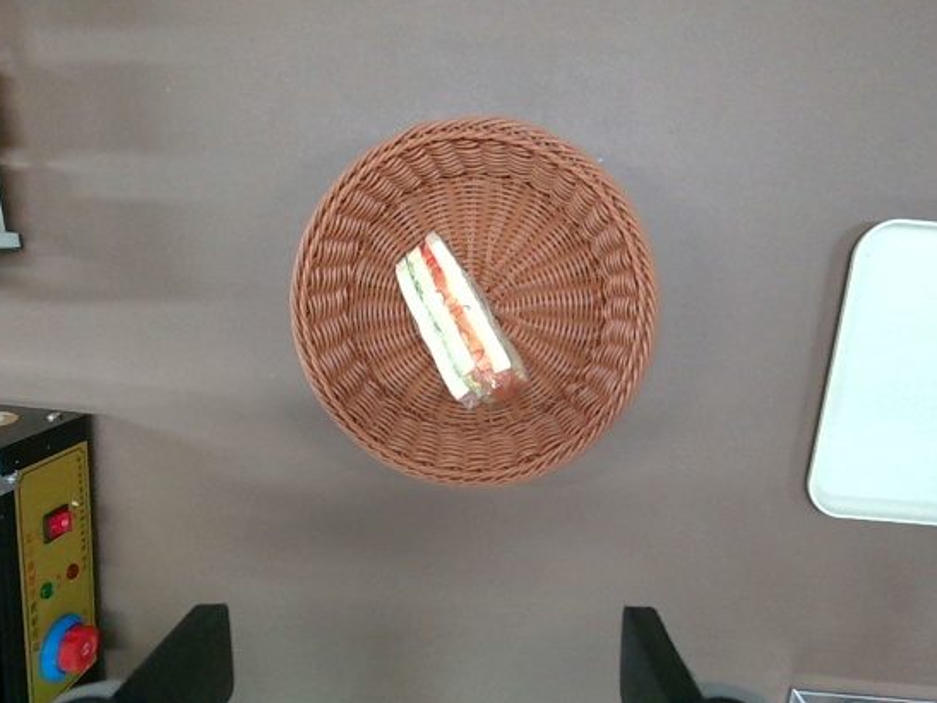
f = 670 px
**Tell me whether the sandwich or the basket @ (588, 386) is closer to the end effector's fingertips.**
sandwich

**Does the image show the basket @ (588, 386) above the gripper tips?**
yes

